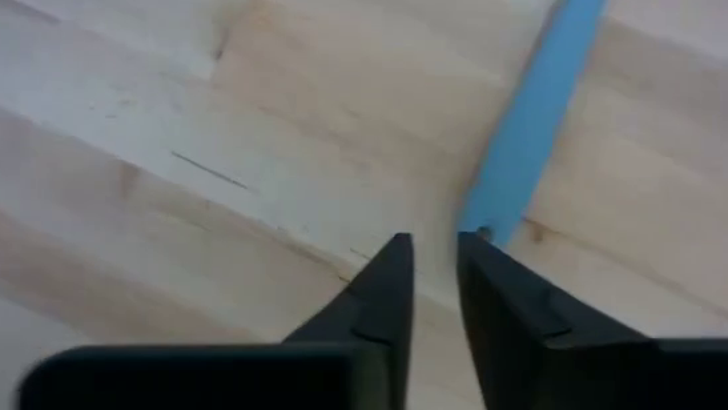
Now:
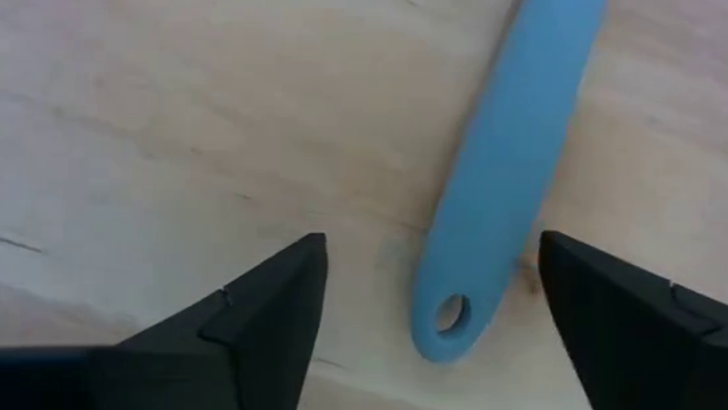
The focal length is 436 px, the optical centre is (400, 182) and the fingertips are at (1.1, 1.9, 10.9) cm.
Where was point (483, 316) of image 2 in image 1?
[500, 240]
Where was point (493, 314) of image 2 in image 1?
[506, 242]
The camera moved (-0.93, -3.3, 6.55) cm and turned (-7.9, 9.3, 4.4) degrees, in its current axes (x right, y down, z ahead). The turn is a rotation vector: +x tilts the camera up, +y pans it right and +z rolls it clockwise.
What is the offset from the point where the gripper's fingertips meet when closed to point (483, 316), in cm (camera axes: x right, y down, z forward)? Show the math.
In image 1: (500, 240)
Lens distortion: small
Without the rotation = (500, 240) rotated by (7.9, -9.3, -4.4) degrees = (429, 174)
Shift in y = 174 - 316 = -142 px
Pixels from centre = 174 - 182 = -8 px
Depth = (focal length * move down - pixels from centre * move ahead) / shift = (436 * (-3.3) - (-8) * 6.55) / (-142) = (-1438.8 - (-52.4)) / (-142) = -1386.4 / (-142) = 9.8 cm
Right of the camera = (x - centre x) * depth / focal length = (483 - 400) * 9.8 / 436 = 1.9 cm
Down from the camera = (y - centre y) * depth / focal length = (316 - 182) * 9.8 / 436 = 3.0 cm
Offset = (right, down, depth) - fingertips = (1.9, 3.0, 9.8) - (1.1, 1.9, 10.9) = (0.8, 1.1, -1.1) cm
Would closing now pinch that exact spot? yes
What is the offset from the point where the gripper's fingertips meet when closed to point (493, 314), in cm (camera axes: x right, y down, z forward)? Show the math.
In image 1: (506, 242)
Lens distortion: small
Without the rotation = (506, 242) rotated by (7.9, -9.3, -4.4) degrees = (435, 175)
Shift in y = 175 - 314 = -139 px
Pixels from centre = 175 - 182 = -7 px
Depth = (focal length * move down - pixels from centre * move ahead) / shift = (436 * (-3.3) - (-7) * 6.55) / (-139) = (-1438.8 - (-45.85)) / (-139) = -1392.95 / (-139) = 10.0 cm
Right of the camera = (x - centre x) * depth / focal length = (493 - 400) * 10.0 / 436 = 2.1 cm
Down from the camera = (y - centre y) * depth / focal length = (314 - 182) * 10.0 / 436 = 3.0 cm
Offset = (right, down, depth) - fingertips = (2.1, 3.0, 10.0) - (1.1, 1.9, 10.9) = (1.0, 1.1, -0.9) cm
Would closing now pinch that exact spot? yes
